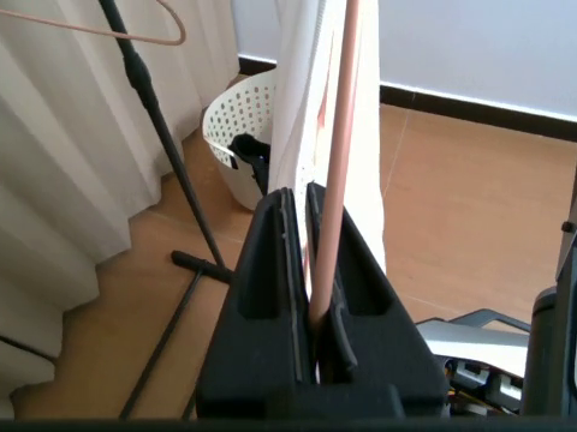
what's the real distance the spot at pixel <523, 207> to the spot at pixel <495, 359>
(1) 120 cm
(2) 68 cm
(2)
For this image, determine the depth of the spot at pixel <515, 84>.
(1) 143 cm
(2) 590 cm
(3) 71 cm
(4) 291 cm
(1)
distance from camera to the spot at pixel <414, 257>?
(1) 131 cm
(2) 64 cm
(1)
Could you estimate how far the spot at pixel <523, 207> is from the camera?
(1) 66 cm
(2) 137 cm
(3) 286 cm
(2)
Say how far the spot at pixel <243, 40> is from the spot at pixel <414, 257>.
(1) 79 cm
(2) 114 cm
(2)
